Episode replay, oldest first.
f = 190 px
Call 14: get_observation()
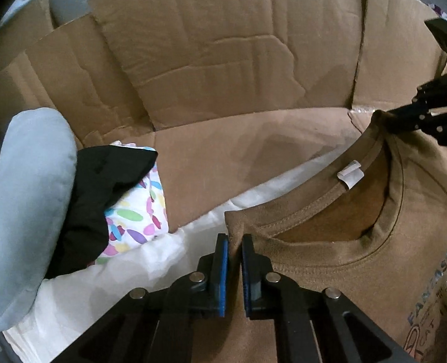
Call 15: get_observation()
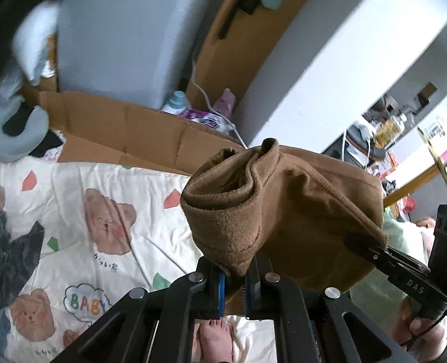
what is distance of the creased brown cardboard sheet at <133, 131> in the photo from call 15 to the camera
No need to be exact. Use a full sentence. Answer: Relative to the camera, the creased brown cardboard sheet at <133, 131> in the photo from call 15 sits at a depth of 595 mm.
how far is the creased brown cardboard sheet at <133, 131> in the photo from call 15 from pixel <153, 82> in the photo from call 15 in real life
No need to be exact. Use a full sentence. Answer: From pixel <153, 82> in the photo from call 15 to the creased brown cardboard sheet at <133, 131> in the photo from call 15 it is 181 mm.
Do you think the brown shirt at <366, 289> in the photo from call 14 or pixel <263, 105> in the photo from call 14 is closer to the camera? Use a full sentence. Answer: Comparing how far the brown shirt at <366, 289> in the photo from call 14 and pixel <263, 105> in the photo from call 14 are from the camera, the nearer is the brown shirt at <366, 289> in the photo from call 14.
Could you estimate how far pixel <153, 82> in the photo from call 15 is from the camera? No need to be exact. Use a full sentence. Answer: Pixel <153, 82> in the photo from call 15 is at a depth of 516 mm.
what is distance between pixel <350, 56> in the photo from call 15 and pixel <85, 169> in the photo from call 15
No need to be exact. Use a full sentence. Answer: Measured in 3D, the distance from pixel <350, 56> in the photo from call 15 to pixel <85, 169> in the photo from call 15 is 847 mm.
